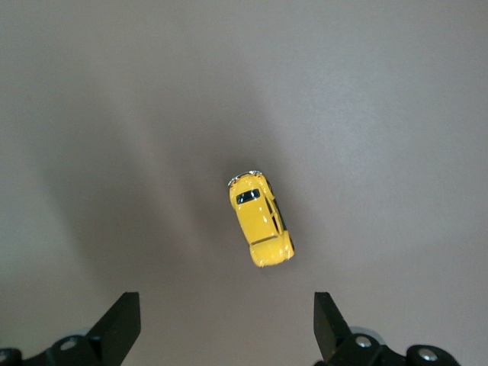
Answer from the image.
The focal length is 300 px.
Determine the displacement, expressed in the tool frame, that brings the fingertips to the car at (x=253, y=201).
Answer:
right 1.7 cm, up 3.4 cm, forward 14.6 cm
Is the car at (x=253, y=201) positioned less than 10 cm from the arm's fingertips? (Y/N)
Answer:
N
